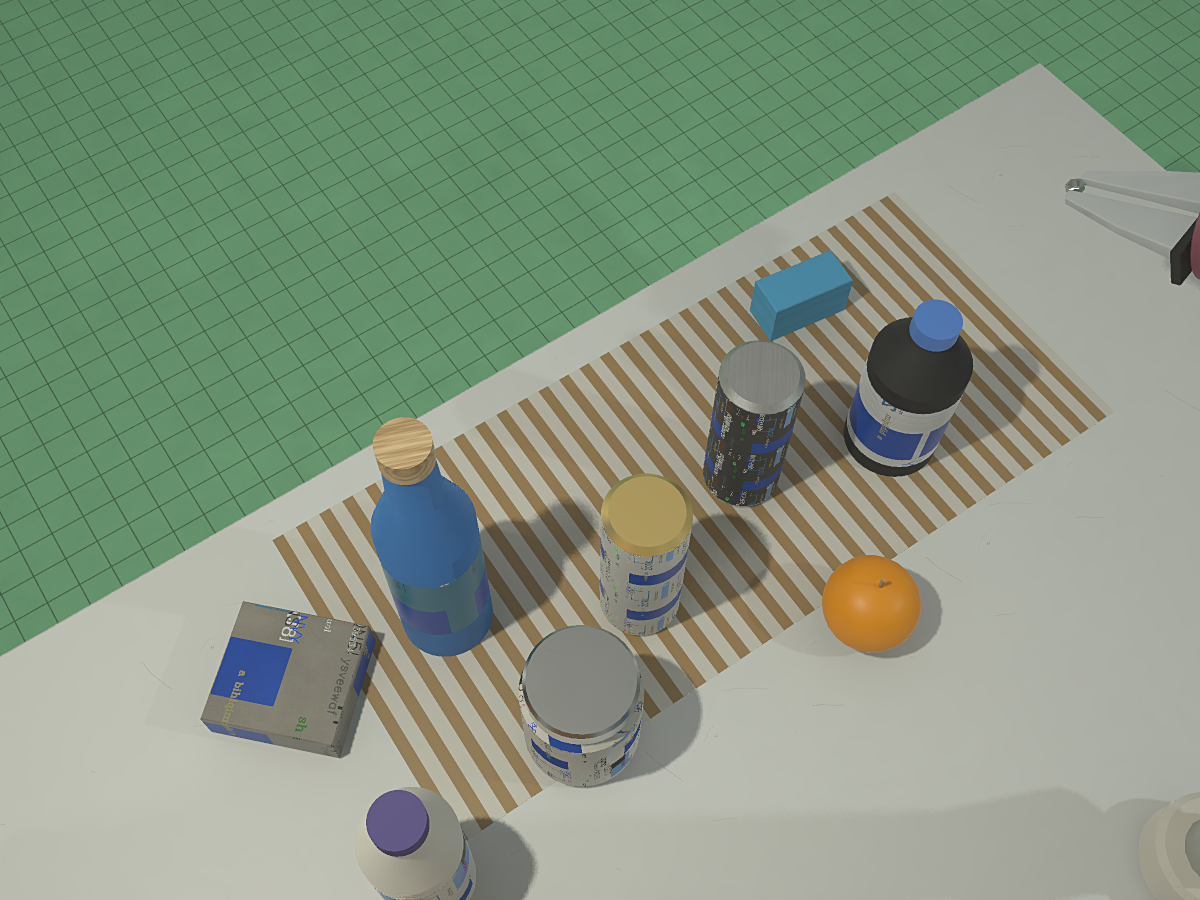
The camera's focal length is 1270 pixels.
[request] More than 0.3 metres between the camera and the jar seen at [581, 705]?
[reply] yes
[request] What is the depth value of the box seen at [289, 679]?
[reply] 0.790 metres
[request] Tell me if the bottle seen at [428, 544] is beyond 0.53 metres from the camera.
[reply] yes
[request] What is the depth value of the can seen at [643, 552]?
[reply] 0.720 metres
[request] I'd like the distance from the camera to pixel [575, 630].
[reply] 0.730 metres
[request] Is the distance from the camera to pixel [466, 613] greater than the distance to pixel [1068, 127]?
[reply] no
